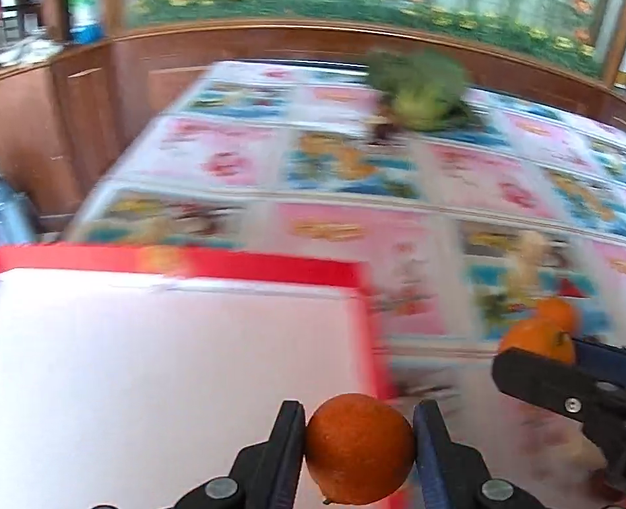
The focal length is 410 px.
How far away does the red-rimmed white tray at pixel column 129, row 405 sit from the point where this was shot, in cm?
Depth: 17.6 centimetres.
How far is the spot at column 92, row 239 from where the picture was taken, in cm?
Roughly 27.0 centimetres.
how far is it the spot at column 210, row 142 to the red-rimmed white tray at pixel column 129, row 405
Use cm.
Around 28.7 centimetres, point to point.
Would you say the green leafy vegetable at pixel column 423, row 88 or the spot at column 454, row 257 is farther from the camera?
Farther: the green leafy vegetable at pixel column 423, row 88
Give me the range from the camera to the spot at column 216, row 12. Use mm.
Depth: 1103 millimetres.
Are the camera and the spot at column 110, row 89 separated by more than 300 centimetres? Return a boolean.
False
